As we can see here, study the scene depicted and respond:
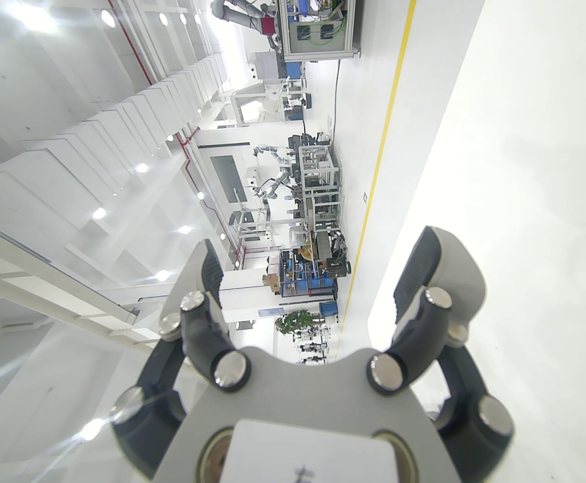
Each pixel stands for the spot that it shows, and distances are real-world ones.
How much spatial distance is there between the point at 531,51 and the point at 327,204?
4.09 meters

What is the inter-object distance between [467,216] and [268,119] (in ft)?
25.13

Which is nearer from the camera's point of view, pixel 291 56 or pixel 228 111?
pixel 291 56

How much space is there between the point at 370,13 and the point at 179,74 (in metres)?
4.89

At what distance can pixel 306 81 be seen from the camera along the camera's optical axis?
641.9cm

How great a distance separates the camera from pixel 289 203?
16.304ft

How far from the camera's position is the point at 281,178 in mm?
4097

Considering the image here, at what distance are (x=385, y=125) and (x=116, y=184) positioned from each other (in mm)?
4712

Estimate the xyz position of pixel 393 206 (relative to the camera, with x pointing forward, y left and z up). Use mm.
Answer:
(2034, -823, 194)

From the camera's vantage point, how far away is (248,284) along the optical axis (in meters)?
6.23

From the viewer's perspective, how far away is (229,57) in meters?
6.13

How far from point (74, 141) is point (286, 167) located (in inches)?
132.48

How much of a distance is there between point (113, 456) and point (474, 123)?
7176 mm

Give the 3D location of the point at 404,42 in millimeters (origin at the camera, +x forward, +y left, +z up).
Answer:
(1573, -723, 1417)

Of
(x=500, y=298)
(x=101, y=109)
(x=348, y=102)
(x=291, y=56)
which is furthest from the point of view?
(x=101, y=109)

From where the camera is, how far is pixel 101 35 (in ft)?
13.19

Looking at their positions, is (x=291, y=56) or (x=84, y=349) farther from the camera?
(x=84, y=349)

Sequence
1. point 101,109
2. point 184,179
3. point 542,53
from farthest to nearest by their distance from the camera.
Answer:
point 184,179
point 101,109
point 542,53

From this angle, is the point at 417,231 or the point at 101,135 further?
the point at 101,135

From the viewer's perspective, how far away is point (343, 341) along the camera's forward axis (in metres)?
5.59

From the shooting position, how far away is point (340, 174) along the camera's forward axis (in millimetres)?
4230

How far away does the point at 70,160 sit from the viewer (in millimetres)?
3109

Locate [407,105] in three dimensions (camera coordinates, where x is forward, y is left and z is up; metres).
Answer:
(1.613, -0.769, 0.953)
